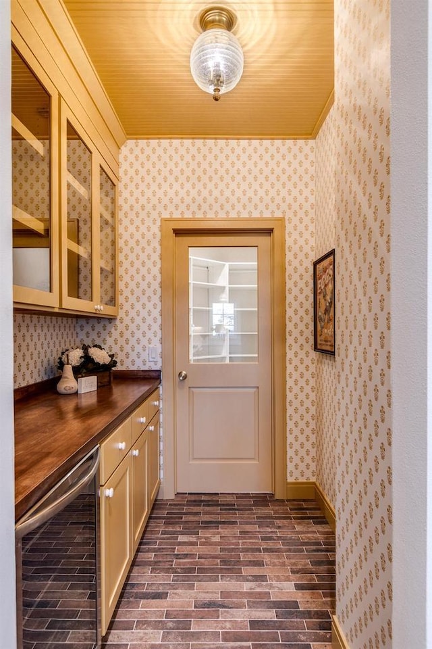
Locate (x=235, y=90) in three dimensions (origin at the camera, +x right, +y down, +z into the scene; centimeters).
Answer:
(12, -144, 216)

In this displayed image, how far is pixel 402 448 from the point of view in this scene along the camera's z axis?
2.09 ft

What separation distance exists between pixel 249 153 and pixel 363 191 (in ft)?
5.78

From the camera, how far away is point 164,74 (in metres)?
2.04

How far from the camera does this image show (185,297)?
2.80m

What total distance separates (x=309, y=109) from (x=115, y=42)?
130cm

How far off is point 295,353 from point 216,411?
0.77 m

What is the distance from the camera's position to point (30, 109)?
137 cm

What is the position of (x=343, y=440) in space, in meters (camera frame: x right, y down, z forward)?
(0.50, 0.45, 1.38)

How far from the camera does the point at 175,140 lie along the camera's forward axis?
2.70 m

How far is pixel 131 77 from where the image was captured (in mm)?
2066

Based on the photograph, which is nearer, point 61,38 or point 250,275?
point 61,38

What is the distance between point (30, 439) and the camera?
1.24m

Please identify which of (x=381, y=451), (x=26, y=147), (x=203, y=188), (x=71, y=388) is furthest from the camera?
(x=203, y=188)

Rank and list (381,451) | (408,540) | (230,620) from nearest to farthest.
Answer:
1. (408,540)
2. (381,451)
3. (230,620)

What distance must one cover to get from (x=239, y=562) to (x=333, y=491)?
760 millimetres

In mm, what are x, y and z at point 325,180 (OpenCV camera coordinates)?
(757, -996, 2439)

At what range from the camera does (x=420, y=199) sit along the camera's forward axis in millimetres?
584

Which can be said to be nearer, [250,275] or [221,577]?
[221,577]

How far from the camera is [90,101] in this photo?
6.65ft

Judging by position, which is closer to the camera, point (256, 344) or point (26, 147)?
point (26, 147)

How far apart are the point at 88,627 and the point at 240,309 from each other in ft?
6.79

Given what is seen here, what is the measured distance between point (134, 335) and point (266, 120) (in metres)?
1.84
